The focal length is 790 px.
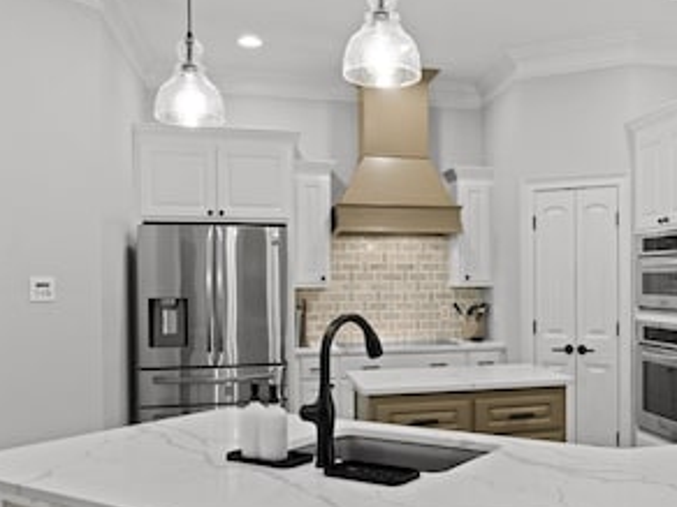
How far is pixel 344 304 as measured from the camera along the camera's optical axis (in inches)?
244

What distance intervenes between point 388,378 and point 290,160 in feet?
6.01

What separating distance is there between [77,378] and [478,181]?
3.12 metres

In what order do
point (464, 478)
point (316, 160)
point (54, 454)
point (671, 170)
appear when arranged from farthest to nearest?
point (316, 160) → point (671, 170) → point (54, 454) → point (464, 478)

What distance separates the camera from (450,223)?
19.0 feet

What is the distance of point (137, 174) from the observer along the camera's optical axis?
5122 millimetres

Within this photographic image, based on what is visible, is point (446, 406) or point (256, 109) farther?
point (256, 109)

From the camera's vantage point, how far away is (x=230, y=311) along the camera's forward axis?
4686 millimetres

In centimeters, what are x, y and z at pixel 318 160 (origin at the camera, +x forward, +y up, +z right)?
(615, 70, -12)

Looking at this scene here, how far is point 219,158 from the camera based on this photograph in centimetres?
512

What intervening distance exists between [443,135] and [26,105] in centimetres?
325

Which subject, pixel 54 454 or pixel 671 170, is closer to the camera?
pixel 54 454

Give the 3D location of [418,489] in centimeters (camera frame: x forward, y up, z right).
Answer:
(170, -51, 18)

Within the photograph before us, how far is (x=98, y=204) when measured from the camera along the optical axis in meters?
4.37

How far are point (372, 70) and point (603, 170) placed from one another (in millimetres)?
3339

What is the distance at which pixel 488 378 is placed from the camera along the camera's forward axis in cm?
394

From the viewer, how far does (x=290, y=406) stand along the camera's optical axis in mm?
5310

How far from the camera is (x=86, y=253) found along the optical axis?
426 cm

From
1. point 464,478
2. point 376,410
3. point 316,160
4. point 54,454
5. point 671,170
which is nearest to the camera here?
point 464,478

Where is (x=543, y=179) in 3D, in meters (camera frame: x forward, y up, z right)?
(5.41, 0.52, 1.44)

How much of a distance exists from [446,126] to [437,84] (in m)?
0.34

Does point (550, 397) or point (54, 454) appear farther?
point (550, 397)

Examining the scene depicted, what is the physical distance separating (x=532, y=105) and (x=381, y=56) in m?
3.54
